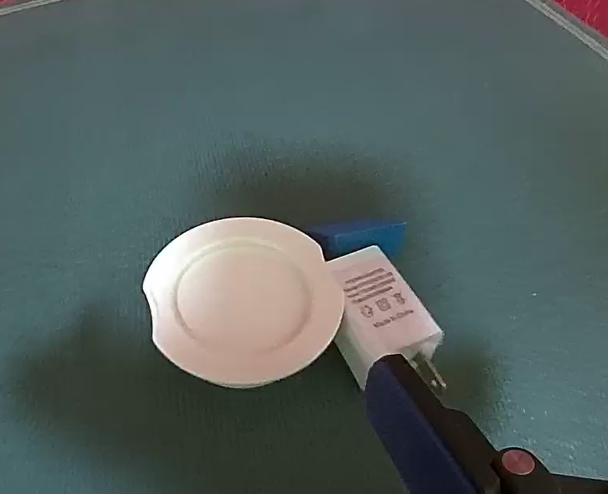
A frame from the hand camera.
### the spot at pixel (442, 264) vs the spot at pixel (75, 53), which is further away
spot at pixel (75, 53)

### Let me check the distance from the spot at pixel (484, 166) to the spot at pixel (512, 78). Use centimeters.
12.0

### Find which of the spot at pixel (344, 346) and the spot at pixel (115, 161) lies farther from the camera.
spot at pixel (115, 161)

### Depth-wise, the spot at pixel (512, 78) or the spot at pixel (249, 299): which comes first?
spot at pixel (249, 299)

